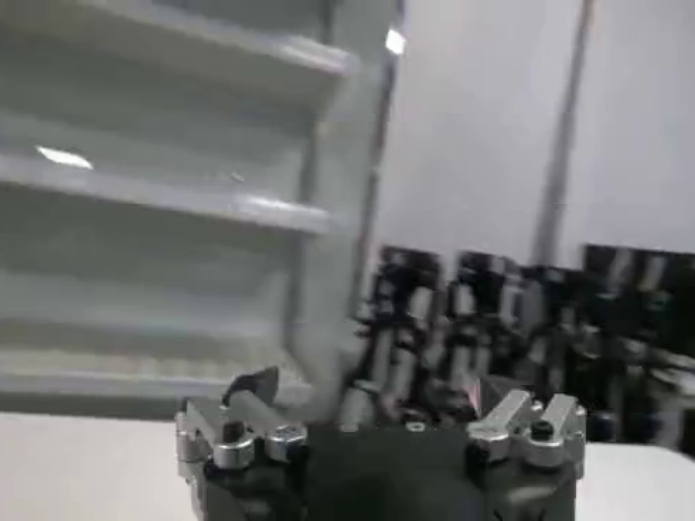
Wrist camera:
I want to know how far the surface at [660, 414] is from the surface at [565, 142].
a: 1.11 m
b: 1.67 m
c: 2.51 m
a

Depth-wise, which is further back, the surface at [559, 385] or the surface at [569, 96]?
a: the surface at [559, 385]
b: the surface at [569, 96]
b

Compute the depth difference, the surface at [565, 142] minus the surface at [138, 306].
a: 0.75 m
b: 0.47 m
a

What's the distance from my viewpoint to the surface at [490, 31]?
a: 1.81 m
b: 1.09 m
a

